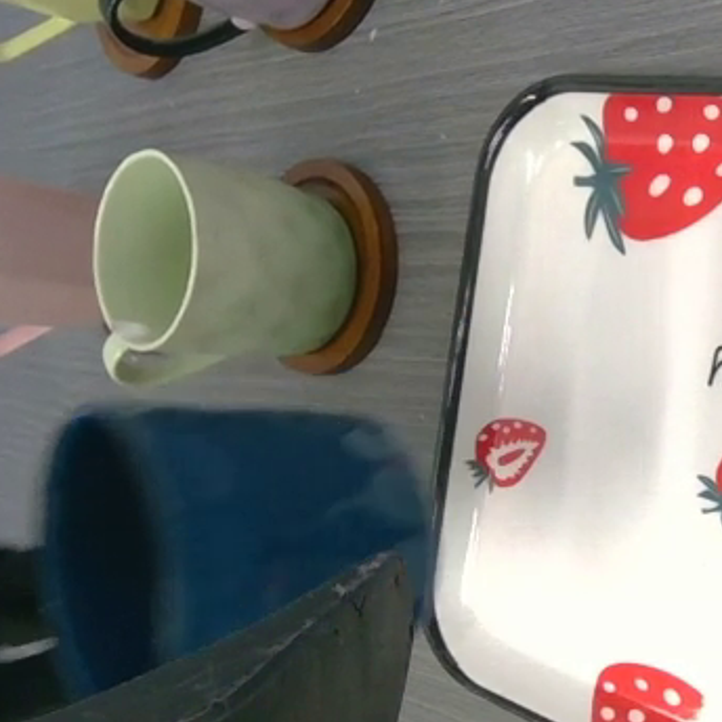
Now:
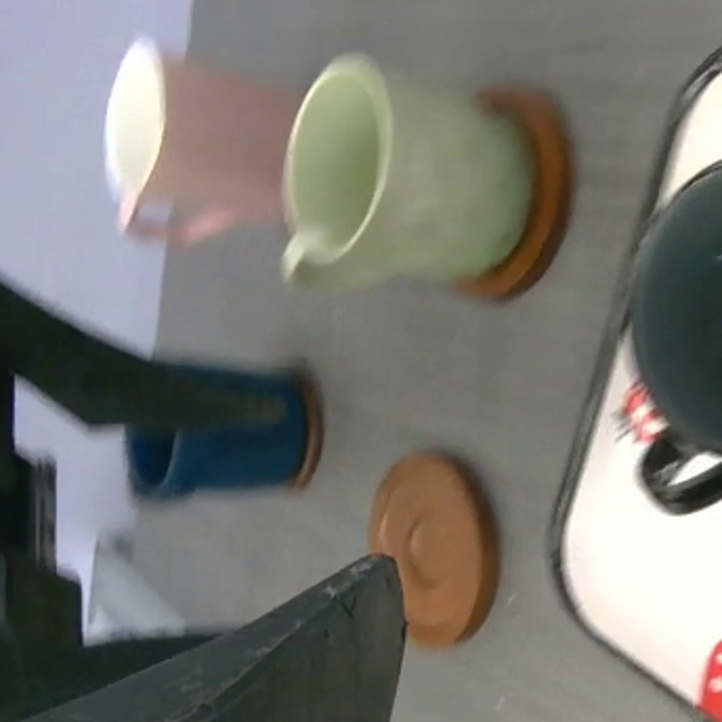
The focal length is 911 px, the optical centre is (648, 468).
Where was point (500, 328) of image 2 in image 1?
[342, 396]
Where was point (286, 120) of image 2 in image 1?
[88, 217]
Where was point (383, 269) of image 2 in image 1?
[209, 353]
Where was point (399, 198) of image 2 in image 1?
[216, 277]
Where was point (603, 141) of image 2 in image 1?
[419, 201]
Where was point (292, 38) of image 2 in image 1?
[88, 138]
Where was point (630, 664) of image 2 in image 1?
[520, 710]
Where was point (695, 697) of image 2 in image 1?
out of view
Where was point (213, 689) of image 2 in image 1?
on the gripper
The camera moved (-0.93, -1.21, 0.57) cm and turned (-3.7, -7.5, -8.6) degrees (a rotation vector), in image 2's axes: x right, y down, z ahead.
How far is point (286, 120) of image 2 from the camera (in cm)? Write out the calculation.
Match in image 1: (88, 217)
Lens distortion: too large to triangulate
Depth by eye ≈ 53.2 cm
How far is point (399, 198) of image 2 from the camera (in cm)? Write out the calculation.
Match in image 1: (216, 277)
Lens distortion: small
Without the rotation = (216, 277) rotated by (3.7, 7.5, 8.6) degrees = (384, 174)
Disparity in y = 174 - 198 = -24 px
Pixels from centre = 174 - 468 = -294 px
Depth = (focal length · move down - pixels from centre · move ahead) / disparity = (911 · (-1.21) - (-294) · 0.57) / (-24) = (-1102.31 - (-167.58)) / (-24) = -934.73 / (-24) = 38.9 cm
